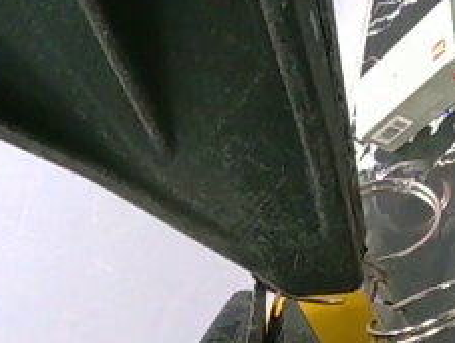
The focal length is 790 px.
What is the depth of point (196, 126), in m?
0.107
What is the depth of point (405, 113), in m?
0.562
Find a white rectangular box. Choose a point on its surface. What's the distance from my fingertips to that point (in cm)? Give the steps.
Where the fingertips would meet: pixel (267, 320), depth ~ 14.9 cm
White rectangular box: pixel (441, 61), depth ~ 51.8 cm
Ahead = object depth - fingertip depth = 51.8 - 14.9 = 36.9 cm
Right of the fingertips ~ 11.0 cm
Down from the fingertips ~ -12.2 cm
Distance = sqrt(ahead**2 + right**2 + down**2) = sqrt(36.9**2 + 11.0**2 + (-12.2)**2) = 40.4 cm
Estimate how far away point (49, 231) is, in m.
0.590
